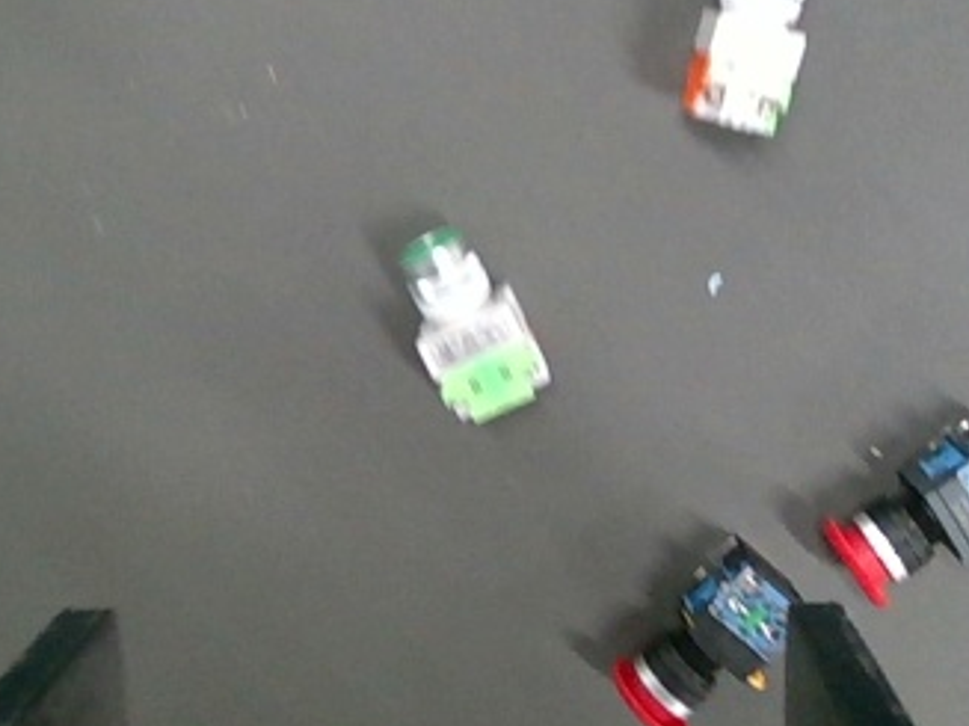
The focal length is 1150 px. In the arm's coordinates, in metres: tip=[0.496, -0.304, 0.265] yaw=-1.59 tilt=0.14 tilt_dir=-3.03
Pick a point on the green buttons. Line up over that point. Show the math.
Green buttons: pixel (469, 330)
Where the gripper would land: (488, 269)
Gap right in the image ≈ -0.008 m
Gap up in the image ≈ -0.019 m
Image right, in the arm's axes = (cos(yaw), sin(yaw)) = (cos(-1.59), sin(-1.59)) = (-0.019, -1.000)
Image up, in the arm's axes = (-sin(yaw), cos(yaw)) = (1.000, -0.019)
Move = gap right × image right + gap up × image up = -0.008 × (-0.019, -1.000) + (-0.019) × (1.000, -0.019) = (-0.019, 0.008) m
New position = tip + move = (0.496, -0.304) + (-0.019, 0.008) = (0.477, -0.296) m
Distance to move = √((-0.019)² + 0.008²) = 0.021 m
Lined up before moving (within 0.02 m)? 0.021 ≥ 0.02, so no
